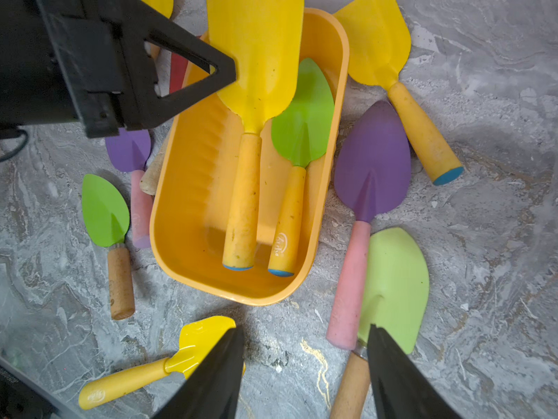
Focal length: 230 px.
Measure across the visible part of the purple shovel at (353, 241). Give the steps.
True size ≈ 21.0 cm
Edge pixels: (326, 339), (391, 105)
Size in the image = √((391 - 326)² + (339 - 105)²) = 243 px
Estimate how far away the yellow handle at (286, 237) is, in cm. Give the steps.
True size ≈ 10.3 cm
Edge pixels: (279, 275), (301, 167)
Size in the image = √((301 - 279)² + (275 - 167)²) = 110 px
Distance = focal length × true size / size in the image = 230 × 10.3 / 110 = 21.5 cm
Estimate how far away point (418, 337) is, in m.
0.214
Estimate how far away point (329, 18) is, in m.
0.212
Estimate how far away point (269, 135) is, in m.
0.278
